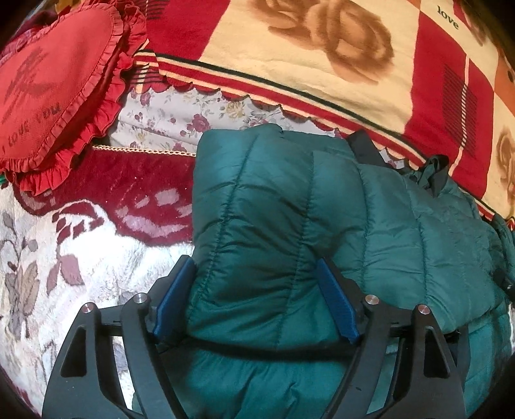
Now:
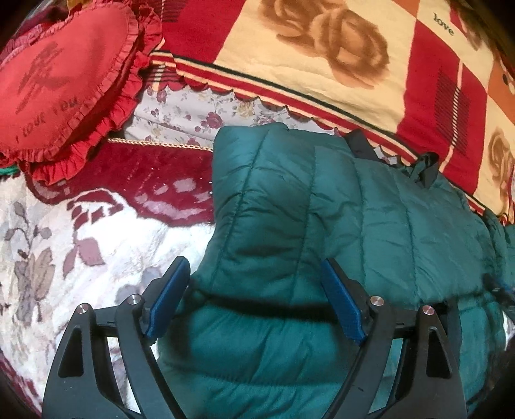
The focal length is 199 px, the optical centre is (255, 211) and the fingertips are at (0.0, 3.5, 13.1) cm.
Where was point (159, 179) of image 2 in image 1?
[141, 189]
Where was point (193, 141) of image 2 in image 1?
[180, 147]
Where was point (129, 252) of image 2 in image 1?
[105, 275]
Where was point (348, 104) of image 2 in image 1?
[349, 102]
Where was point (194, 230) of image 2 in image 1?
[174, 251]
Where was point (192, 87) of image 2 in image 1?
[177, 87]
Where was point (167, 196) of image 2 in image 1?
[147, 209]
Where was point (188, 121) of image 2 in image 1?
[173, 125]
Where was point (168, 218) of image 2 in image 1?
[146, 236]
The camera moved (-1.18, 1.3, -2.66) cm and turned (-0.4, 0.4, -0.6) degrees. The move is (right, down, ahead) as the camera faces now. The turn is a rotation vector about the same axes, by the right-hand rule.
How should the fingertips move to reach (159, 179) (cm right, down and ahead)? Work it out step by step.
Same point in image 1: (141, 189)
Lens distortion: too large to triangulate
Depth by eye ≈ 23.1 cm
Right of the camera ≈ -12.2 cm
Down from the camera ≈ -4.1 cm
Offset = (right, down, depth) − fingertips = (-12.2, -4.1, 23.1) − (0.0, 3.5, 13.1) = (-12.2, -7.6, 10.0) cm
Between the fingers? no
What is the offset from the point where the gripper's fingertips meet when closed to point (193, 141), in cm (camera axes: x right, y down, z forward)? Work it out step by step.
Same point in image 1: (180, 147)
Lens distortion: too large to triangulate
Depth by eye ≈ 27.0 cm
Right of the camera ≈ -9.0 cm
Down from the camera ≈ -10.2 cm
Offset = (right, down, depth) − fingertips = (-9.0, -10.2, 27.0) − (0.0, 3.5, 13.1) = (-9.0, -13.7, 13.9) cm
Between the fingers? no
